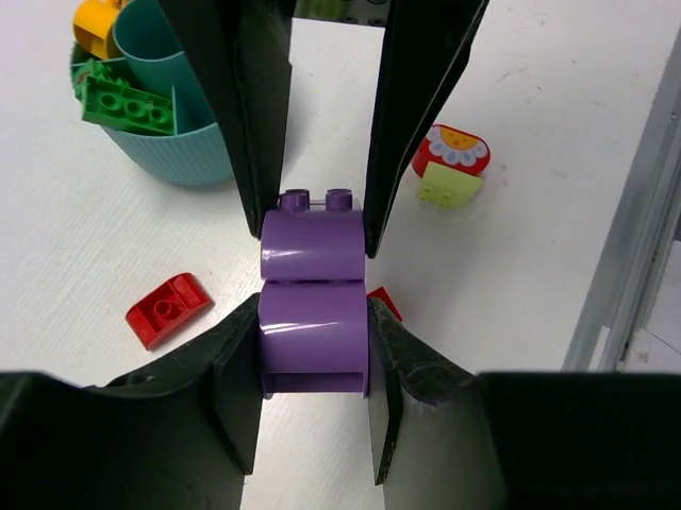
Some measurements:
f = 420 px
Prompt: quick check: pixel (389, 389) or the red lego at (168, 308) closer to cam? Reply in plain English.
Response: Going with pixel (389, 389).

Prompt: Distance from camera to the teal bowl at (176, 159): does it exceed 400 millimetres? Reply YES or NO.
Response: NO.

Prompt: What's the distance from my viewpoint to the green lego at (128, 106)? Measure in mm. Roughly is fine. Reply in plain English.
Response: It's about 292 millimetres away.

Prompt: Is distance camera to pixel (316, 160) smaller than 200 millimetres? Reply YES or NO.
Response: NO.

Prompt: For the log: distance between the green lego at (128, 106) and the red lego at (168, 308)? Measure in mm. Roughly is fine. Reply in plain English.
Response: Straight line: 154 millimetres.

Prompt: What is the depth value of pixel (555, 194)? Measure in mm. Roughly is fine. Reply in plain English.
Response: The depth is 377 millimetres.

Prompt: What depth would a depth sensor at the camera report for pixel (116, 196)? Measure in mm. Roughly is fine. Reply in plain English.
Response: Maybe 375 millimetres.

